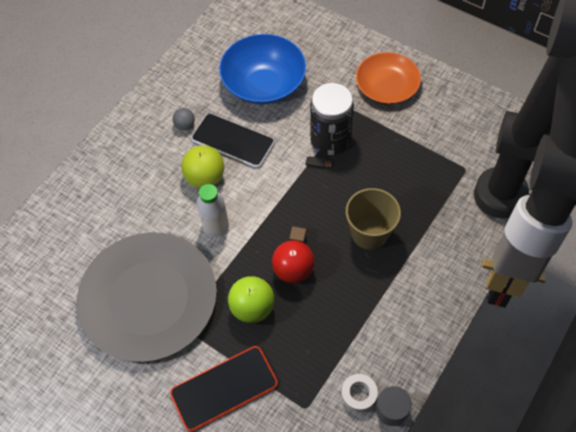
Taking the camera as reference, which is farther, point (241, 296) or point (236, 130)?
point (236, 130)

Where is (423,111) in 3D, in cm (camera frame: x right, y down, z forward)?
(26.3, -20.4, 146.0)

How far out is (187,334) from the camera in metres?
1.233

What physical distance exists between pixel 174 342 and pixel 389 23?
1531 mm

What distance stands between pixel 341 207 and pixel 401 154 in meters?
0.163

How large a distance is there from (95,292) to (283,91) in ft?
1.757

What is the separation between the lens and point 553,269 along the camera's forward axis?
1.979 m

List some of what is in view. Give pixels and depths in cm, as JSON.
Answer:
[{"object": "bottle", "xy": [212, 211], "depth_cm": 126.2}, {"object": "cup", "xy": [372, 217], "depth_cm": 134.1}]

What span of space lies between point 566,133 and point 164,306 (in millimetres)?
709

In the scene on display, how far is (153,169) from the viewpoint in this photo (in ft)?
4.627

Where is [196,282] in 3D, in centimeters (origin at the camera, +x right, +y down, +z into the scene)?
(-15.6, 11.3, 128.4)

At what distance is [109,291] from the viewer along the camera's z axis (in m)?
1.286

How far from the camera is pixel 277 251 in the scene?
125.8 cm

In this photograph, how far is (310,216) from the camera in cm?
135.2

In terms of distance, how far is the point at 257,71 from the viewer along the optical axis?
1514 mm

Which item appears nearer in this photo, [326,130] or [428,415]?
[326,130]

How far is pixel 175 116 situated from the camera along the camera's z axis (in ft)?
4.669

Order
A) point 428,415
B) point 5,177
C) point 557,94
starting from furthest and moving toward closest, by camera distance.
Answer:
point 5,177, point 428,415, point 557,94
